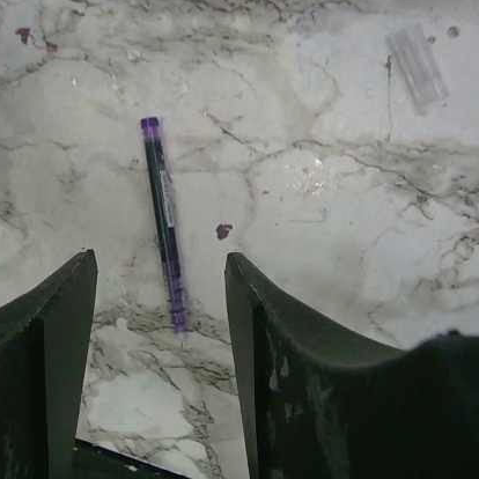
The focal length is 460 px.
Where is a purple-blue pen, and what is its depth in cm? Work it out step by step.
Position in the image: (152, 126)
Edges: (150, 117), (182, 340)
Span in pixels = √((182 - 150)² + (340 - 117)²) = 225 px
Physical span ≈ 12.2 cm
Distance from the camera = focal length · physical span / span in pixels = 460 · 12.2 / 225 = 24.9 cm
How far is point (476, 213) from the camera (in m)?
0.234
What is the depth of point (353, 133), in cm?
23.6
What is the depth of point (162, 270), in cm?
24.6
